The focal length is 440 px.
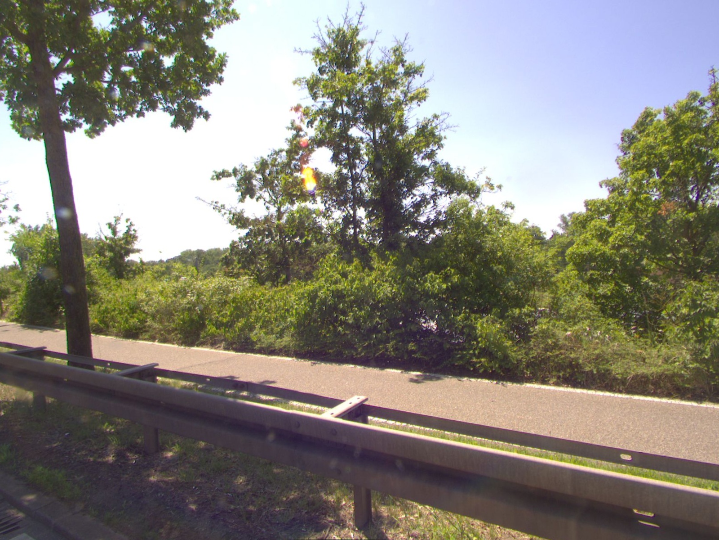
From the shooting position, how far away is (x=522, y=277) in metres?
6.56

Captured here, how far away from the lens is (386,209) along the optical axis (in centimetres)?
928

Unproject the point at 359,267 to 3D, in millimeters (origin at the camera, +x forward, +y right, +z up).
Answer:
(7286, -5, 47)

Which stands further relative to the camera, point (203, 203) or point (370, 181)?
point (203, 203)

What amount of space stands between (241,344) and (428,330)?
3.38 m

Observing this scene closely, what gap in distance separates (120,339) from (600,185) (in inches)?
417

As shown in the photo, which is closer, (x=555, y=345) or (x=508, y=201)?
(x=555, y=345)

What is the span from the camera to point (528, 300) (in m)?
7.46

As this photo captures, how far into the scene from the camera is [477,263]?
21.6 feet

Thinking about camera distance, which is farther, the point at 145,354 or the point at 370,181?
the point at 370,181

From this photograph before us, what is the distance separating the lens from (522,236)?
7.73 m

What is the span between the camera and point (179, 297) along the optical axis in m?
9.42

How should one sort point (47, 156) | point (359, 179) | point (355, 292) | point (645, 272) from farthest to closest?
point (359, 179), point (645, 272), point (355, 292), point (47, 156)

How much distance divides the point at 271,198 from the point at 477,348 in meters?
12.5

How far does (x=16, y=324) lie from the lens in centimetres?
1275

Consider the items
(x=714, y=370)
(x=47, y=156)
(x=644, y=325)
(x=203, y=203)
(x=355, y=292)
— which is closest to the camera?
(x=714, y=370)

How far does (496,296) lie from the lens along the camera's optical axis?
263 inches

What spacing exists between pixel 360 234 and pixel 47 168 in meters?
6.27

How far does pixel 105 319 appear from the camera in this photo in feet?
34.6

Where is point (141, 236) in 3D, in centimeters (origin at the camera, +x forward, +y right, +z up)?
(2057, -1040, 154)

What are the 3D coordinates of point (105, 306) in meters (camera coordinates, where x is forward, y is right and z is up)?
(10.47, -6.22, -0.86)

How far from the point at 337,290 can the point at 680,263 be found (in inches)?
236

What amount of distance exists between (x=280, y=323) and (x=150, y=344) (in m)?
2.98
